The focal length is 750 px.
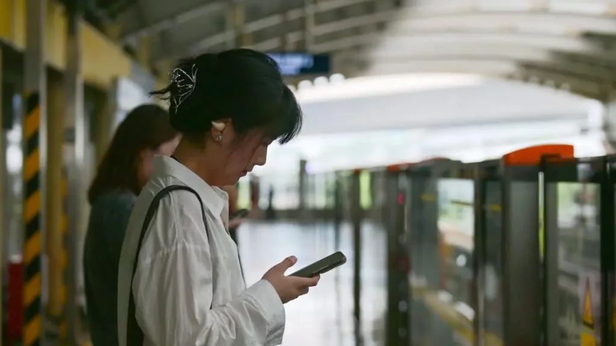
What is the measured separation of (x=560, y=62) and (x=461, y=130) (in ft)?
22.5

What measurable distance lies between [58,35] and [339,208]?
246 inches

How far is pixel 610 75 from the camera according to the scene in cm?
1706

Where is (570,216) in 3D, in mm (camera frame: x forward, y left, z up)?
(2736, -962, -160)

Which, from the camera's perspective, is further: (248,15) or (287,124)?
(248,15)

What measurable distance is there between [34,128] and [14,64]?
4.95 feet

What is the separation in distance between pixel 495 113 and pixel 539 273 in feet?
67.4

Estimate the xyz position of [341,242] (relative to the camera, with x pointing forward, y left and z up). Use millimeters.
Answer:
(12750, -570, -1186)

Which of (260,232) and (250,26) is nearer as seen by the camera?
(250,26)

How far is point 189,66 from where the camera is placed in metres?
1.63

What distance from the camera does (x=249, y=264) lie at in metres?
11.7

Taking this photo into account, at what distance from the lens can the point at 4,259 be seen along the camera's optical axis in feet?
18.7

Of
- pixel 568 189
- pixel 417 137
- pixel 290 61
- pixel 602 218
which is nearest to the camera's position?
pixel 602 218

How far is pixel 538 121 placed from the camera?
22734 mm

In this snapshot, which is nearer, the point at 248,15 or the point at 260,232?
the point at 248,15

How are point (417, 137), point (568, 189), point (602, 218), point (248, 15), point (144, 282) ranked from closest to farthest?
1. point (144, 282)
2. point (602, 218)
3. point (568, 189)
4. point (248, 15)
5. point (417, 137)

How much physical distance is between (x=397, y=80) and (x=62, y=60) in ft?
55.0

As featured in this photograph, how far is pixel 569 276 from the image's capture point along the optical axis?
8.59 ft

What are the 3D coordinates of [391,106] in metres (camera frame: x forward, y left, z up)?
(23.12, -2.60, 2.06)

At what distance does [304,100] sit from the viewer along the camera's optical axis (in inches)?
920

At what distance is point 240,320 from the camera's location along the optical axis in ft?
4.81

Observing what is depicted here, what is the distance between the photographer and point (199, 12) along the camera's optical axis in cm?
1009

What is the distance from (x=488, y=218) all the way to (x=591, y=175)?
3.15ft
